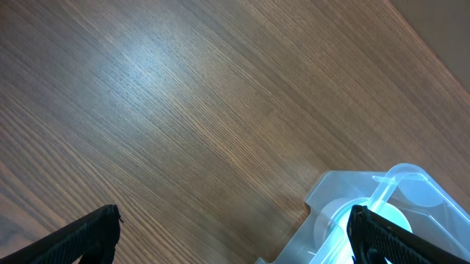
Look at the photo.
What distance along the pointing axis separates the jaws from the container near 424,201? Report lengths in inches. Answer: Estimated 5.2 in.
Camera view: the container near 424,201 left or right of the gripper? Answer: Pretty sure it's right.
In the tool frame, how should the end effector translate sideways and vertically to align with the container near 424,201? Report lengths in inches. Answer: It's 8.3 in right and 4.4 in down in the gripper's frame.
